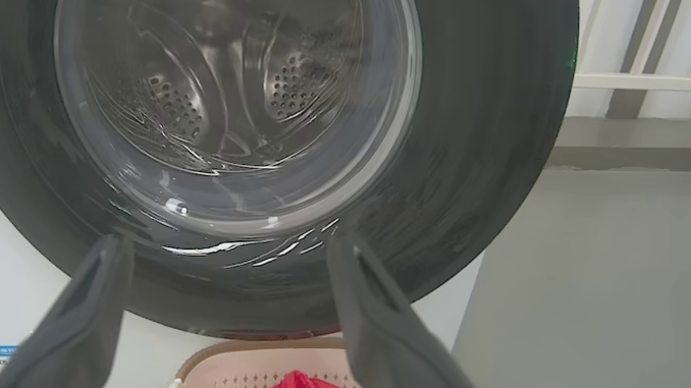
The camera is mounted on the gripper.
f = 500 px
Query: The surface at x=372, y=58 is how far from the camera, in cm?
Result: 44.8 cm
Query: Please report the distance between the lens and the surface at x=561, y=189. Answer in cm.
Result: 135.0 cm
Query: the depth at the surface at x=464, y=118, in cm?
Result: 44.5 cm
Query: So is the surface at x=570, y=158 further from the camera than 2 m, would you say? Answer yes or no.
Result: no
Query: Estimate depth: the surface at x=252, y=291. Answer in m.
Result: 0.479 m
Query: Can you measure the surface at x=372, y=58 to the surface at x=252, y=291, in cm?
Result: 24.5 cm
